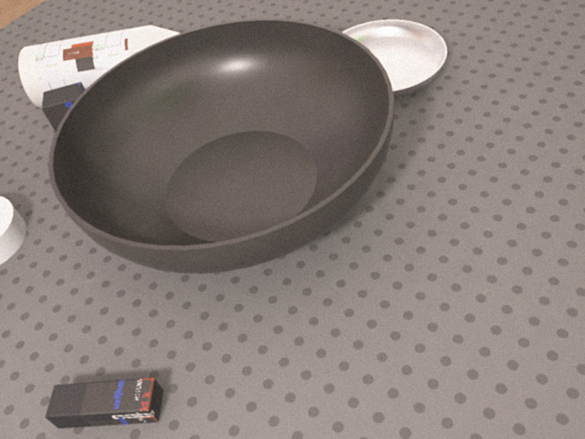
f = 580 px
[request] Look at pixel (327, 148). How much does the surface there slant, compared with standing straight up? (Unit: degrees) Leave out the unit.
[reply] 64
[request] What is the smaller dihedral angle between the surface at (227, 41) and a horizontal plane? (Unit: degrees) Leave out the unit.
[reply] 81
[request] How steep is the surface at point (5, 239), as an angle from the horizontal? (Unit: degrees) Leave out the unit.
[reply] 89
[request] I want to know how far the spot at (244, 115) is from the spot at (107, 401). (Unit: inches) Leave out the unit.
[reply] 9.4
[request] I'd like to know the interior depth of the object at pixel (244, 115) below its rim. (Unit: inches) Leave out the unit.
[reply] 2.5
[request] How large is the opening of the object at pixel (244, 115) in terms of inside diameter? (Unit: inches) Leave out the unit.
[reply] 8.4
